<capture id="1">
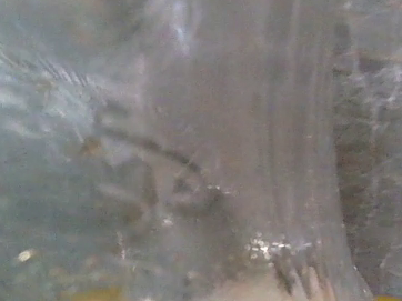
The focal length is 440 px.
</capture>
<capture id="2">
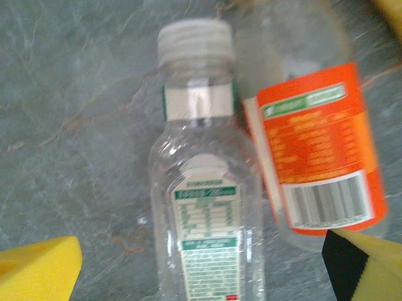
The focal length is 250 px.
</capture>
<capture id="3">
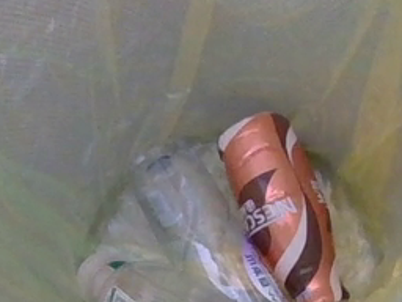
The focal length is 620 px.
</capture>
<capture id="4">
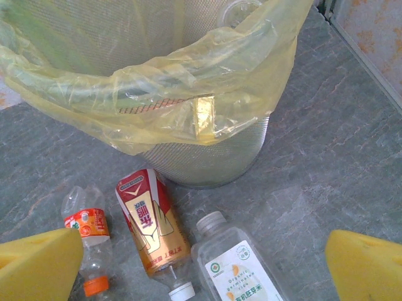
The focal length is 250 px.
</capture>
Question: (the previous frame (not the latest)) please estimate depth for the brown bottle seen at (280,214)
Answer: It's about 40.1 cm away.

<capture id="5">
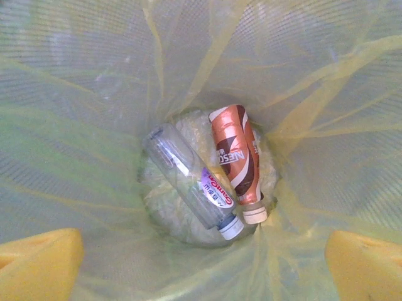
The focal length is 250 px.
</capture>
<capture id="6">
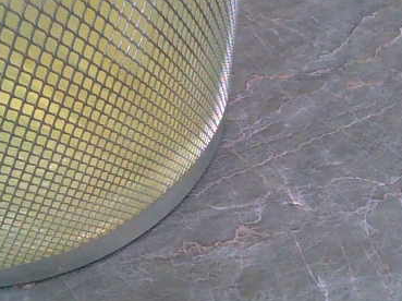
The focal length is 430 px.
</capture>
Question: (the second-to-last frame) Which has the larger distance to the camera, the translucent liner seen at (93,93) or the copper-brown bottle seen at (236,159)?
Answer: Probably the copper-brown bottle.

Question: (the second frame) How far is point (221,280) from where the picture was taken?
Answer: About 12.5 cm.

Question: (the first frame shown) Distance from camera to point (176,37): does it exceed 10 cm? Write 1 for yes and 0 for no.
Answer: 0

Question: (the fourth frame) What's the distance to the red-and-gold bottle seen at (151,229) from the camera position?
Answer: About 31.9 cm from the camera.

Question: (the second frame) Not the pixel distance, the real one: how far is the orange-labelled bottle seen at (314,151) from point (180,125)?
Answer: Estimated: 6.5 cm.

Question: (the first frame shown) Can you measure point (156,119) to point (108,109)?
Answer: Approximately 1.0 cm.

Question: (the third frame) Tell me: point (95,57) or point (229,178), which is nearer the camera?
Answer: Should be point (95,57).

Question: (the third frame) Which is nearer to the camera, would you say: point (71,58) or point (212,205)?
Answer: That's point (71,58).

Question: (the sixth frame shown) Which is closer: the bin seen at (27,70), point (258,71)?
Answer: The bin seen at (27,70) is in front.

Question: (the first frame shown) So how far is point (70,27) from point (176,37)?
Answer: I'd say 2.0 cm.

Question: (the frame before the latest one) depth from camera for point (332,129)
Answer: Somewhere near 20.7 cm.

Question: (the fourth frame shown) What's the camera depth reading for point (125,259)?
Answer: Approximately 37.2 cm.

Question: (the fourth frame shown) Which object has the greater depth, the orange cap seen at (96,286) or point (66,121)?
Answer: I think the orange cap seen at (96,286).

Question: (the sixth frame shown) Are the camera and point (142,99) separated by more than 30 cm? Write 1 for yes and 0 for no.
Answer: 0

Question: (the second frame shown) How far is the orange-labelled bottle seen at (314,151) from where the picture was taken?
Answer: The orange-labelled bottle seen at (314,151) sits about 11.2 cm away.

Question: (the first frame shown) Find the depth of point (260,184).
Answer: Looks like 9.5 cm.

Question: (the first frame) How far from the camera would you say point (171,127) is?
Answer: That's 9.4 cm.

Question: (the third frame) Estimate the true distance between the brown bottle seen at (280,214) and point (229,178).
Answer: Best guess: 4.9 cm.

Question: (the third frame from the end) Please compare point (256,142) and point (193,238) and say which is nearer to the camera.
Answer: Point (256,142) is closest.

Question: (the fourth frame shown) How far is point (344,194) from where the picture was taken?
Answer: The camera is 35.3 cm from point (344,194).

